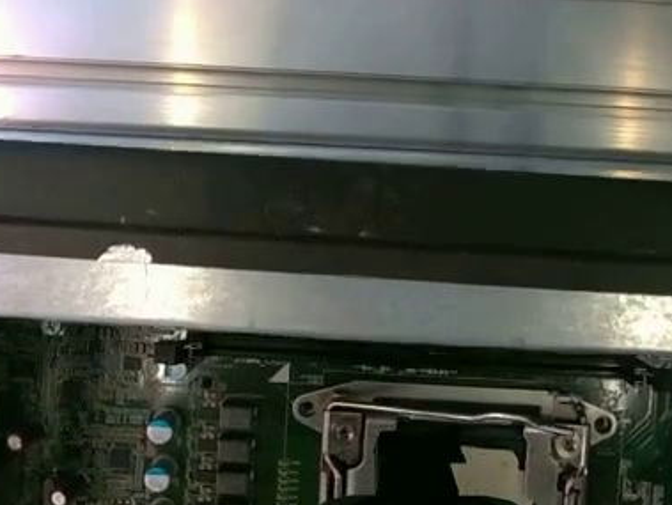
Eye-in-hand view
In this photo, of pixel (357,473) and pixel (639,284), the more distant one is pixel (357,473).
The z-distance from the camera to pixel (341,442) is 22.8 centimeters.
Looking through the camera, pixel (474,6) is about 24.1 centimeters away.
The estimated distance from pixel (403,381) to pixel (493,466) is 3.8 centimeters.
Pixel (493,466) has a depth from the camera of 22.2 centimeters.
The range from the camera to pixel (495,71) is 24.2 centimeters.
